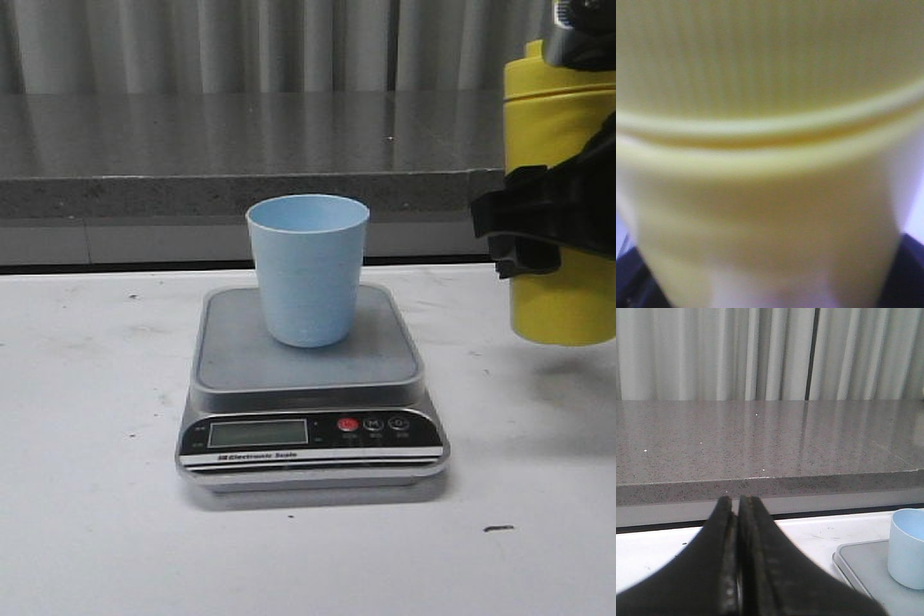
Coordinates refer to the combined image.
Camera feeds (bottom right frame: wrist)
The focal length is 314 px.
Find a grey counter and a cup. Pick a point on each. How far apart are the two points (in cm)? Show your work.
Grey counter: at (728, 442), depth: about 73.6 cm
Cup: at (918, 548), depth: about 37.9 cm
Difference in the image plane: about 27.5 cm
Depth difference = 73.6 - 37.9 = 35.7 cm
Distance = sqrt(difference in the image plane^2 + depth difference^2) = sqrt(27.5^2 + 35.7^2) = 45.1 cm
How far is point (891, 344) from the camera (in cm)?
121.7
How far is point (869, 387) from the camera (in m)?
1.241
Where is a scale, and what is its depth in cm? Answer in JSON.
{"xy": [856, 564], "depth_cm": 45.2}
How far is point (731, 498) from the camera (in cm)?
57.5
